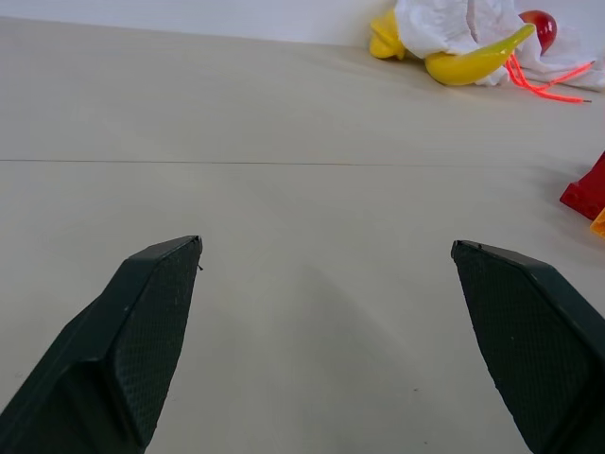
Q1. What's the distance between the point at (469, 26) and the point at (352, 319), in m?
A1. 0.573

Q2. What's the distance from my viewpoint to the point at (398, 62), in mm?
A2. 618

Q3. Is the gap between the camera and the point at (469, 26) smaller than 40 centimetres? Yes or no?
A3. No.

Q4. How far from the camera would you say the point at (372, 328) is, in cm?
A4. 15.0

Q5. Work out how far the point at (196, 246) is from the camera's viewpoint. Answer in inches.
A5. 4.0

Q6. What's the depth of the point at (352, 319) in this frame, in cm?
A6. 15.5

